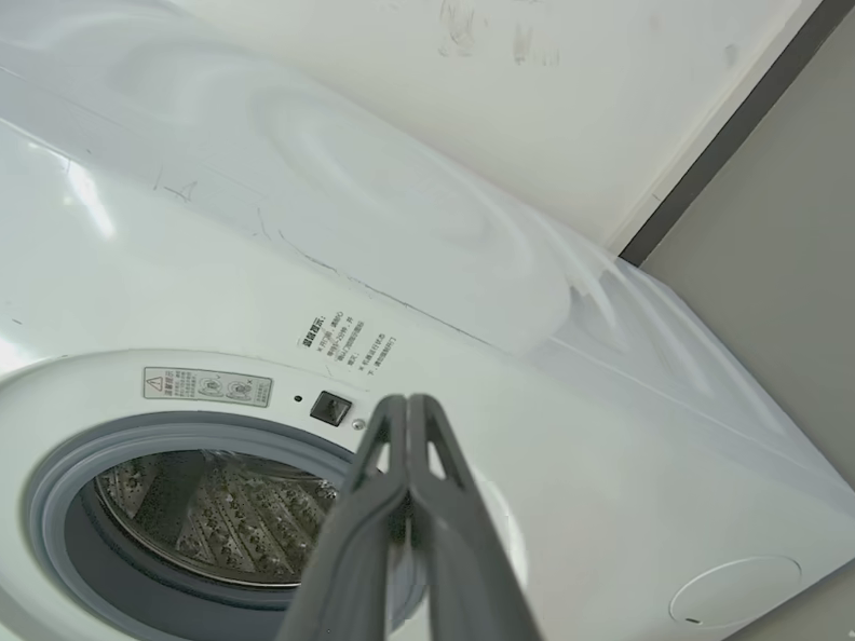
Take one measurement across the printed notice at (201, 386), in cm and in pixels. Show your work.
Real span ≈ 8.2 cm
Edge pixels: (143, 382), (270, 391)
Span in the image = sqrt((270 - 143)^2 + (391 - 382)^2) = 127 px
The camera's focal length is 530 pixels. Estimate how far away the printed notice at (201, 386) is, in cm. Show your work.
Distance from the camera = focal length * real span / span in the image = 530 * 8.2 / 127 = 34.2 cm
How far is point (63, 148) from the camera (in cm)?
24.5
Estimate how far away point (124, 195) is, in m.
0.257
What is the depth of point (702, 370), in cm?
53.7
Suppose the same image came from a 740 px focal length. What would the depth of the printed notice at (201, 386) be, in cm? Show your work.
Distance from the camera = focal length * real span / span in the image = 740 * 8.2 / 127 = 47.8 cm
